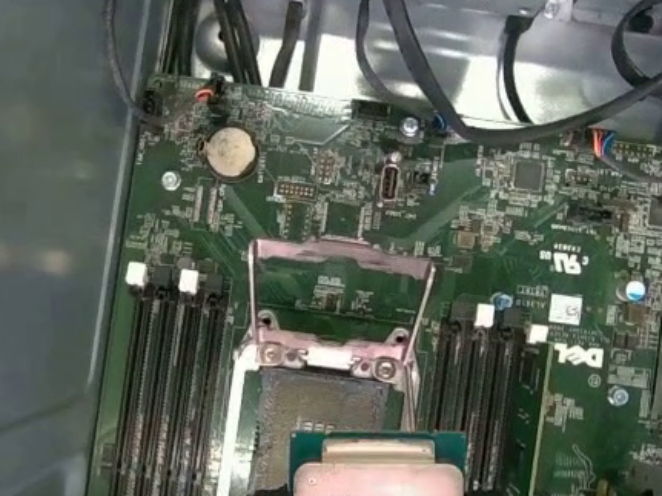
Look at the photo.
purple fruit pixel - not in view
cpu socket position in the image - (317, 419)
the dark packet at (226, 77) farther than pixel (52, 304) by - no dark packet in this image
pixel (338, 363) z-depth - 24 centimeters
